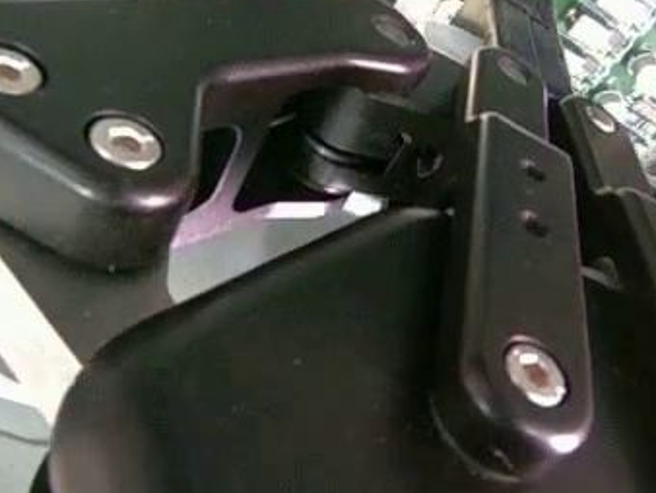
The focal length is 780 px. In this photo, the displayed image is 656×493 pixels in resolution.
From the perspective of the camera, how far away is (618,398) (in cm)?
7.3

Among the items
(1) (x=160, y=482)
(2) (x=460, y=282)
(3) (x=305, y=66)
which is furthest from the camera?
(3) (x=305, y=66)

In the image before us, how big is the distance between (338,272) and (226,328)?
1.4 cm

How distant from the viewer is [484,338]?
0.211 feet

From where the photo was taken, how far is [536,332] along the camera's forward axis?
6.8 centimetres

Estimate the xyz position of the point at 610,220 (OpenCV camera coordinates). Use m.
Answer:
(0.036, -0.003, 0.095)

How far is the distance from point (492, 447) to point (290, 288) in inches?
0.89

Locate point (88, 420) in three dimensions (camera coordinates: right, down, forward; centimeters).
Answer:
(-1.7, 1.3, 5.7)

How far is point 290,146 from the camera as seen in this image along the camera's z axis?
0.107 m

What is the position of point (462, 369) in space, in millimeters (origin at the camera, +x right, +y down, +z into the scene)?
(11, 10, 62)

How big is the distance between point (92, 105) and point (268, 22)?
0.030 metres

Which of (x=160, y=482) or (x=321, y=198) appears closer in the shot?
(x=160, y=482)

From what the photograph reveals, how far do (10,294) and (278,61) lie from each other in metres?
0.040

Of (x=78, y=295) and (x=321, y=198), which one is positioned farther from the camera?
(x=321, y=198)

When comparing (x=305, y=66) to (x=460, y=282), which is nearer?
(x=460, y=282)

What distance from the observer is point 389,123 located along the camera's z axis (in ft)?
0.345

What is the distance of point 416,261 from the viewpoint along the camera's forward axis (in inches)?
3.11

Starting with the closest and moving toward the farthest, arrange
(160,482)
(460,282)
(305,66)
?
(160,482), (460,282), (305,66)

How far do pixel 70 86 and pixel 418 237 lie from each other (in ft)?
0.122

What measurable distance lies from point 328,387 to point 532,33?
0.308 ft

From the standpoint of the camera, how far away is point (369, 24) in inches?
4.26

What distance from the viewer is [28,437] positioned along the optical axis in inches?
6.10

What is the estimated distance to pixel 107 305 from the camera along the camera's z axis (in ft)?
0.241
